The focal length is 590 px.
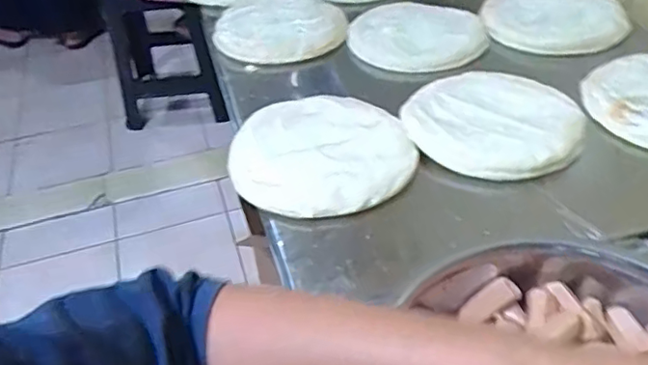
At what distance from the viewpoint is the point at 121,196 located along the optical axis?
1.779 m

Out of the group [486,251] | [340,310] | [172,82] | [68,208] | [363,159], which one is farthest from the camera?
[172,82]

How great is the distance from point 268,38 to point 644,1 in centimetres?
52.7

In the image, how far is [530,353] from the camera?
10.59 inches

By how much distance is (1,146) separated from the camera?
2.092 meters

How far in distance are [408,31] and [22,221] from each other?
4.513ft

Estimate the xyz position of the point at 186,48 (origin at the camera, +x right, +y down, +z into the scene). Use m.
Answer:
(-0.529, -0.514, 2.257)

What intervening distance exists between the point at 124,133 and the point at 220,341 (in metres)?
1.882

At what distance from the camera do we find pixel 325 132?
0.663m

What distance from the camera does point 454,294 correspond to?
0.464 m

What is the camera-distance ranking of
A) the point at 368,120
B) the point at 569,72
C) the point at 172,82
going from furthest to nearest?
the point at 172,82 > the point at 569,72 > the point at 368,120

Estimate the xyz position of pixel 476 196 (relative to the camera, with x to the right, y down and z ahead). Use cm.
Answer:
(15.5, 1.4, 59.3)

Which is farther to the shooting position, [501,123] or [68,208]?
[68,208]

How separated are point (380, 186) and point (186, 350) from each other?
0.328m

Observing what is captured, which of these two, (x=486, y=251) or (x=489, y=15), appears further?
(x=489, y=15)

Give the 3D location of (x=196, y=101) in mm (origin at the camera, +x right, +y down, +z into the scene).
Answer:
(-451, -284, 2070)

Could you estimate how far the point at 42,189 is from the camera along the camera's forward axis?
6.062 ft

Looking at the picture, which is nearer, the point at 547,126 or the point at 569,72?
the point at 547,126

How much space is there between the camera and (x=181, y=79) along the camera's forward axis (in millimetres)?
1931

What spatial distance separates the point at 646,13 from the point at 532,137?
1.109ft

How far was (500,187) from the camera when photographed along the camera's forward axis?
1.991 feet

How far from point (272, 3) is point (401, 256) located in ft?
1.921

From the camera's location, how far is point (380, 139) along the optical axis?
25.19 inches
